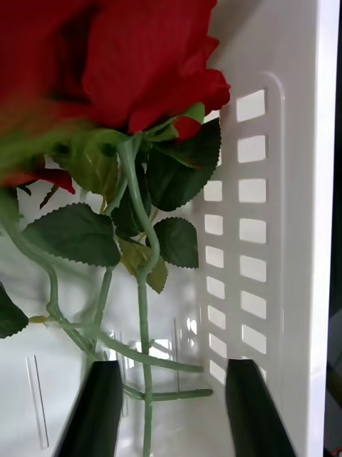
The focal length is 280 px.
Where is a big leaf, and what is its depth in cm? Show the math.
Pixel: (167, 183)
Opposite edges: (148, 185), (218, 153)
Apparent size = √((218 - 148)² + (185 - 153)²) = 77 px
Actual size ≈ 5.3 cm
Depth = focal length · actual size / apparent size = 280 · 5.3 / 77 = 19.3 cm
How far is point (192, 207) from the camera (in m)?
0.232
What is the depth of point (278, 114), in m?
0.155
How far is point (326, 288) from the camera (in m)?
0.156
